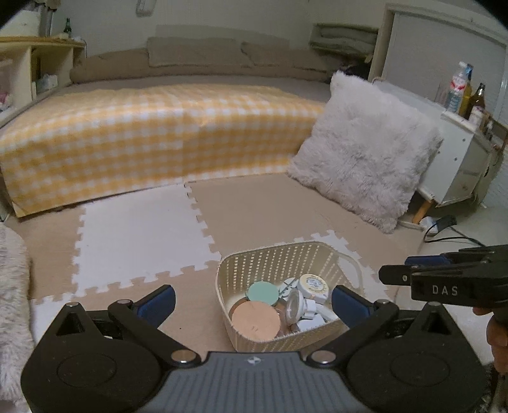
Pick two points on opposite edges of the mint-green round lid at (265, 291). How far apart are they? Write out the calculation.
Real span ~ 4.9 cm
Opposite edges: (248, 288), (279, 295)
Span in pixels = sqrt((279 - 248)**2 + (295 - 288)**2) = 32 px
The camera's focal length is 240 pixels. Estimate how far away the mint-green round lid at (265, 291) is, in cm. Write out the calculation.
Distance = focal length * real span / span in pixels = 240 * 4.9 / 32 = 36.8 cm
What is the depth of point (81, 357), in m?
0.05
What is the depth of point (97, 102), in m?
0.43
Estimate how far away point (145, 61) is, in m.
1.09
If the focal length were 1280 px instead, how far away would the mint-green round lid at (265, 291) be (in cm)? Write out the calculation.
Distance = focal length * real span / span in pixels = 1280 * 4.9 / 32 = 196.0 cm
